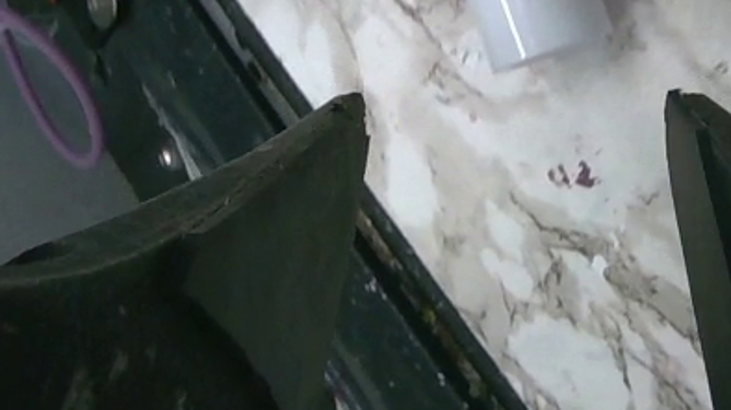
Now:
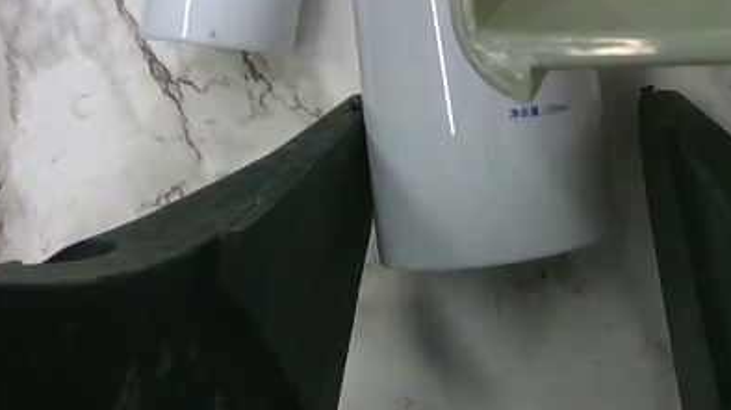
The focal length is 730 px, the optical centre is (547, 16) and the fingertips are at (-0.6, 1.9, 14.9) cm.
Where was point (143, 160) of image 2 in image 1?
[416, 57]
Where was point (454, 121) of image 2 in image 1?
out of view
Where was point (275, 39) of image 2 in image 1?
out of view
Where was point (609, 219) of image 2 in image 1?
[610, 16]
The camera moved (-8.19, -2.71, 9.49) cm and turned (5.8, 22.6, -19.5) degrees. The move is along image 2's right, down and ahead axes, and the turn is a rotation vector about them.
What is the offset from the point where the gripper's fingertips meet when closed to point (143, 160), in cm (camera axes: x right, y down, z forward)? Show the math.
In image 1: (416, 57)
Lens distortion: small
Corrected for the turn = (416, 57) rotated by (-5.8, -22.6, 19.5) degrees = (58, 35)
Shift in y = 35 − 160 = -125 px
Pixels from centre = 35 − 16 = 19 px
Depth = (focal length × move down − pixels from centre × move ahead) / shift = (730 × (-2.71) − 19 × 9.49) / (-125) = (-1978.3 − 180.31) / (-125) = -2158.61 / (-125) = 17.3 cm
Right of the camera ≈ -9.7 cm
Down from the camera ≈ 3.5 cm
Offset = (right, down, depth) − fingertips = (-9.7, 3.5, 17.3) − (-0.6, 1.9, 14.9) = (-9.1, 1.6, 2.4) cm
Would closing now pinch that exact spot? no
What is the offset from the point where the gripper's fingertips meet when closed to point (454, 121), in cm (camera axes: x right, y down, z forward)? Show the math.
In image 1: out of view, so can't triangulate
Depth by eye ≈ 12.1 cm
Right of the camera = (x − centre x) × depth / focal length = (454 − 547) × 12.1 / 730 = -1.5 cm
Down from the camera = (y − centre y) × depth / focal length = (121 − 16) × 12.1 / 730 = 1.7 cm
Offset = (right, down, depth) − fingertips = (-1.5, 1.7, 12.1) − (-0.6, 1.9, 14.9) = (-0.9, -0.2, -2.8) cm
Would closing now pinch that exact spot? no
